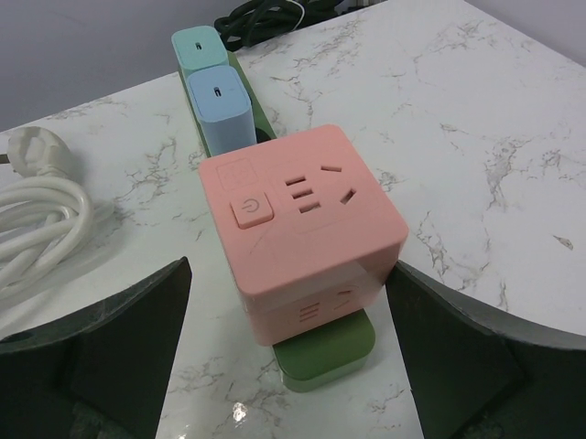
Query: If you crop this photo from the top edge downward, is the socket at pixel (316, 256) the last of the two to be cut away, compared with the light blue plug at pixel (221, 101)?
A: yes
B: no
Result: A
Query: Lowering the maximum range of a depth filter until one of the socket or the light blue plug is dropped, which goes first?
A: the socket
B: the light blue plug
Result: B
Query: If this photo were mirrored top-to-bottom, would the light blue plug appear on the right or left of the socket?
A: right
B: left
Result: B
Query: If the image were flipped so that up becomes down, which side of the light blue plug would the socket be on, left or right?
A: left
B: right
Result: B
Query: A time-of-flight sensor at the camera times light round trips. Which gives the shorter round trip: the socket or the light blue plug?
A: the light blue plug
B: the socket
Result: B
